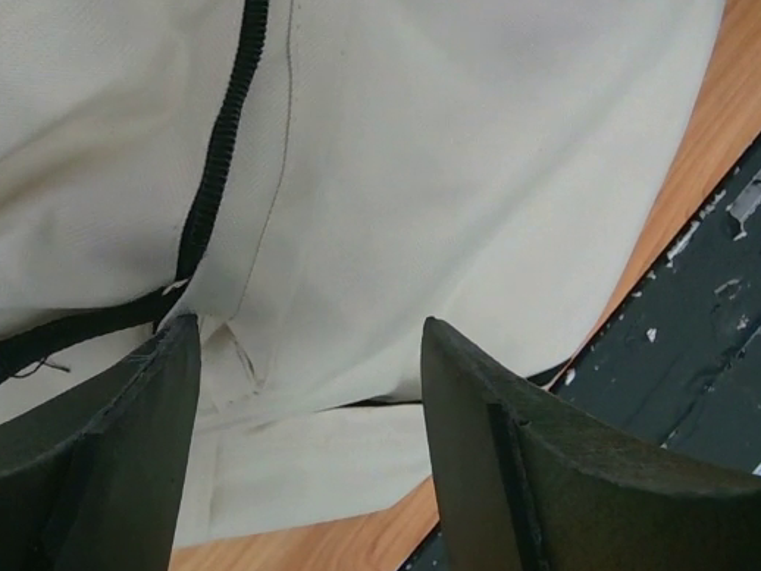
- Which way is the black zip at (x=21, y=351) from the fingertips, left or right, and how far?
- left 2.5 in
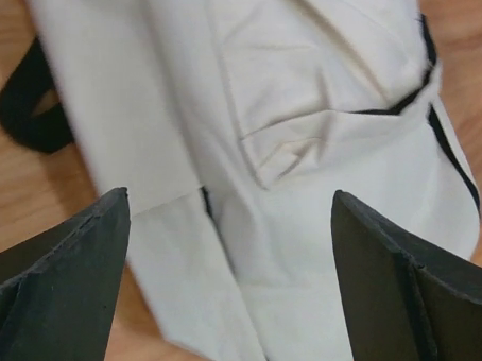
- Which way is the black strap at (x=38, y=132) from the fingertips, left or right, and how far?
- left 4.5 in
